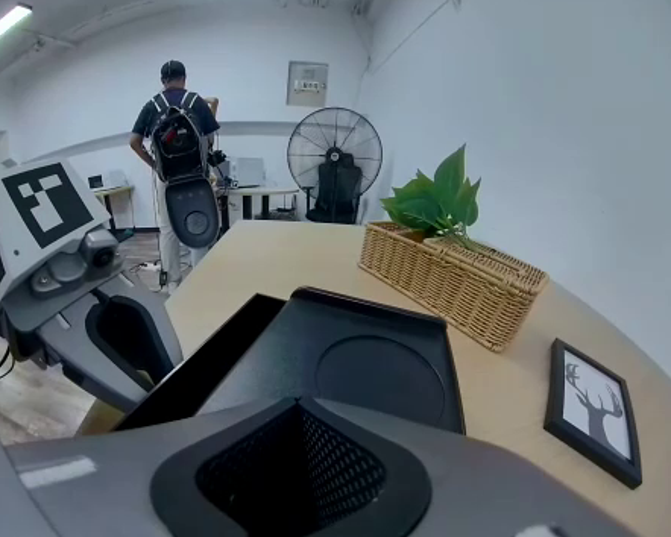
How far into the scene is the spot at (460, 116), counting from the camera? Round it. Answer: About 111 centimetres.
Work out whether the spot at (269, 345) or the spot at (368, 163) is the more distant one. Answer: The spot at (368, 163).
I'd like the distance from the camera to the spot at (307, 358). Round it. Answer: About 14 centimetres.
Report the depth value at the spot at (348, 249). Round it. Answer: About 58 centimetres.
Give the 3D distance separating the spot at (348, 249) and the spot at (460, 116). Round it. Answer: About 118 centimetres.
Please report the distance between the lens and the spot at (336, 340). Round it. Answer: About 16 centimetres.
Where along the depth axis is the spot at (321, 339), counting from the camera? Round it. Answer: About 16 centimetres.
